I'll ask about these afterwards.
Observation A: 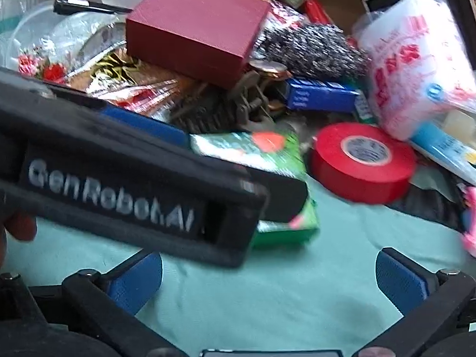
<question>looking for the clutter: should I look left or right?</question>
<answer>Right.</answer>
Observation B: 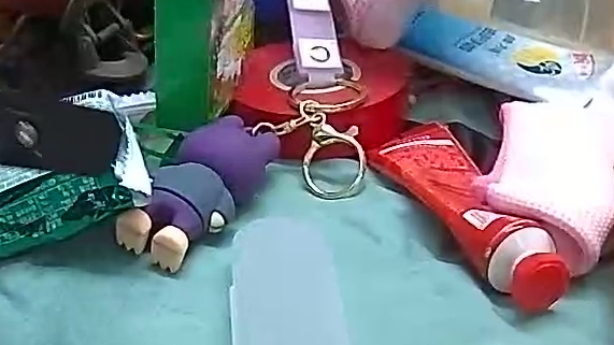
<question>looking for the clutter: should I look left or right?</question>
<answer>Left.</answer>
